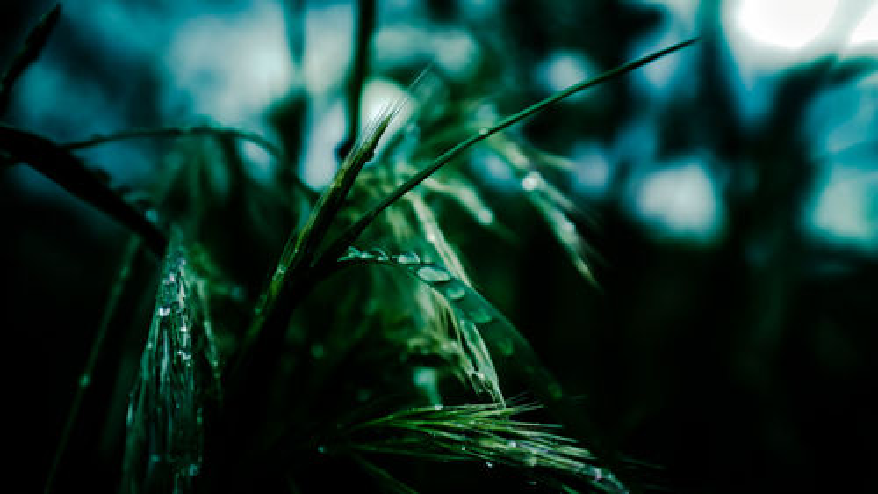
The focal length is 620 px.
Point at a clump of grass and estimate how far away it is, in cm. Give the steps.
Pixel: (476, 440)
Edge pixels: (343, 429), (624, 489)
Apparent size = √((624 - 343)² + (489 - 429)²) = 287 px
Real size ≈ 6.9 cm
Depth = focal length · real size / apparent size = 620 · 6.9 / 287 = 14.9 cm
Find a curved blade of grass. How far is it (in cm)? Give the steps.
Pixel: (473, 141)
Edge pixels: (322, 257), (694, 39)
Apparent size = √((694 - 322)² + (257 - 39)²) = 431 px
Real size ≈ 10.1 cm
Depth = focal length · real size / apparent size = 620 · 10.1 / 431 = 14.5 cm
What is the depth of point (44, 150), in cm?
14.1
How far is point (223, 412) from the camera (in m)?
0.16
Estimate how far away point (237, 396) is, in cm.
15.8
